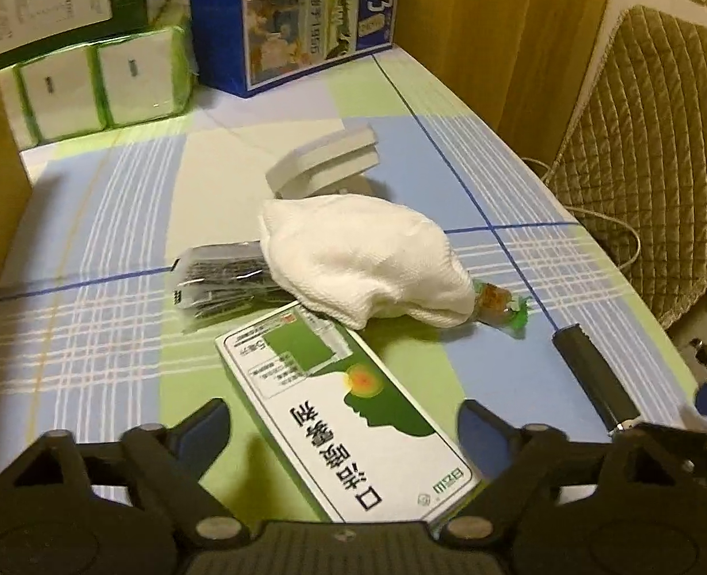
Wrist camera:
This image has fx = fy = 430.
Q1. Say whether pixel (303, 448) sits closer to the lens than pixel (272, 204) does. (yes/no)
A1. Yes.

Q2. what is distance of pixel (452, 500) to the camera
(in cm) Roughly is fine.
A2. 14cm from the camera.

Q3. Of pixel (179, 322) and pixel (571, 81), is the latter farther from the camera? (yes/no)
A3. Yes.

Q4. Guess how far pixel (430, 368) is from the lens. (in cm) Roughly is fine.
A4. 21cm.

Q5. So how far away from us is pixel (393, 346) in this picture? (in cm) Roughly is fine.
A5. Its depth is about 22cm.

